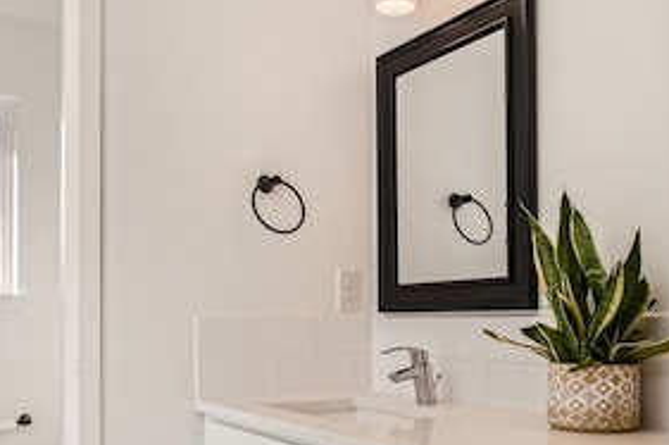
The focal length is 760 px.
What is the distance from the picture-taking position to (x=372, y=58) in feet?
7.80

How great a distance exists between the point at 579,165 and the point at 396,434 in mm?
726

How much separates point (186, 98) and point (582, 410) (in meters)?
1.26

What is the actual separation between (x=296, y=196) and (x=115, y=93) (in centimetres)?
55

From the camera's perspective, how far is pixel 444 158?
2.08 metres

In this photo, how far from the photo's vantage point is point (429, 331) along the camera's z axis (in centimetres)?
207

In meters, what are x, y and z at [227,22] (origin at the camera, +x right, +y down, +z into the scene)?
(-0.29, -0.52, 2.15)

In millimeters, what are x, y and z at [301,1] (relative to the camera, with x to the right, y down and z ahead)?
(-97, -612, 2273)

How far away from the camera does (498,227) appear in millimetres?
1891

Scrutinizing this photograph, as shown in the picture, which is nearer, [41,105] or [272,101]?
[272,101]

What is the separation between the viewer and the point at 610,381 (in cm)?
141

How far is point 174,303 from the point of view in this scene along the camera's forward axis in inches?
77.3

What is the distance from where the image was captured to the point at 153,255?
195 centimetres

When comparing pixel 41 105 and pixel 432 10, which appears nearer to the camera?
pixel 432 10

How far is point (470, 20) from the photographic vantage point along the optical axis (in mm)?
2012

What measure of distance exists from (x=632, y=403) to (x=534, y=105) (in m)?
0.73

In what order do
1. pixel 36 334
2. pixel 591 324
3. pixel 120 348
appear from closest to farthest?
1. pixel 591 324
2. pixel 120 348
3. pixel 36 334

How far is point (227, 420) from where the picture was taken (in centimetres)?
180

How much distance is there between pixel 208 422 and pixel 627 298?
106cm

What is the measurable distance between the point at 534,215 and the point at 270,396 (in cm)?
84

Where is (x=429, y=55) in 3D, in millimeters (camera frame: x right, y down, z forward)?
(253, -433, 2135)

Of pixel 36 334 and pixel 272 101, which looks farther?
pixel 36 334

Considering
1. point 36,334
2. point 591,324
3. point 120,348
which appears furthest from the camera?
point 36,334
